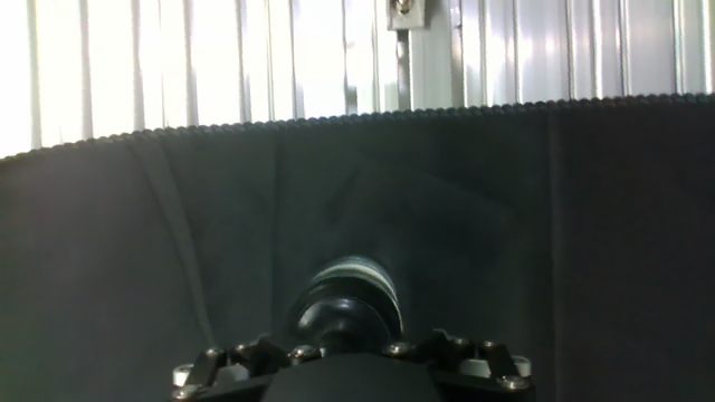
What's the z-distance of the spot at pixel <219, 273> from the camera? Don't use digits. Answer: Thirty-eight centimetres.
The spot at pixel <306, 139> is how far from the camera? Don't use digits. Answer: Thirty-eight centimetres.
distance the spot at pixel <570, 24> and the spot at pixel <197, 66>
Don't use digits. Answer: Twenty-eight centimetres.
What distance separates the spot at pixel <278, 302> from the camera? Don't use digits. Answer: Thirty-eight centimetres.
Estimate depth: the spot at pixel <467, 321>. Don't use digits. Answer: Thirty-eight centimetres.
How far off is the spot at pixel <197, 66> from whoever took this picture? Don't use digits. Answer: Thirty-eight centimetres.
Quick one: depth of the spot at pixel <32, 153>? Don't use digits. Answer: Thirty-eight centimetres.
